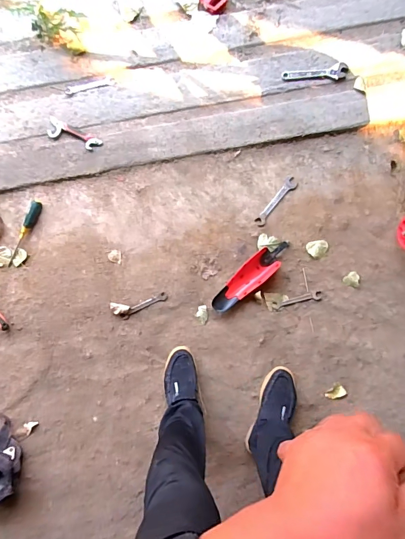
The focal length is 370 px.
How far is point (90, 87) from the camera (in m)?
1.120
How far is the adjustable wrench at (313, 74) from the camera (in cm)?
111.7
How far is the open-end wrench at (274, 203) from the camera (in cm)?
114.3
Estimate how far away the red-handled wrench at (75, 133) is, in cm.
112.1
